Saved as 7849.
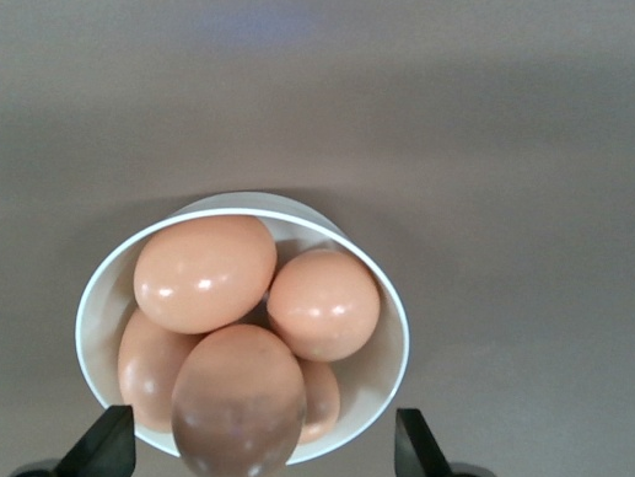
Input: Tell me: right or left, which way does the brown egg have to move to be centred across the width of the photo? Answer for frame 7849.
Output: Right
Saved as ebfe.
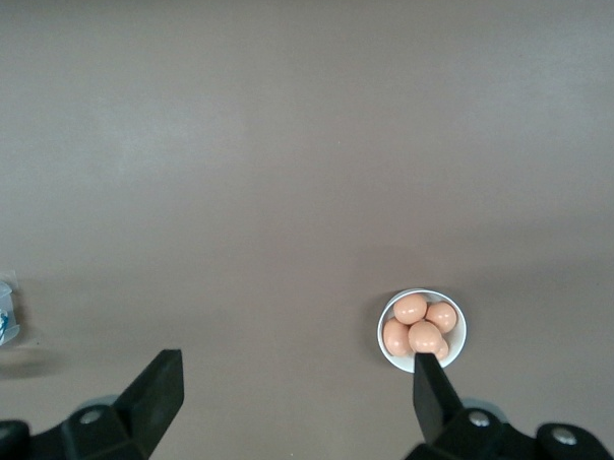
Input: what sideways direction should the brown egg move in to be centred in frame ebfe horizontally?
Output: Left
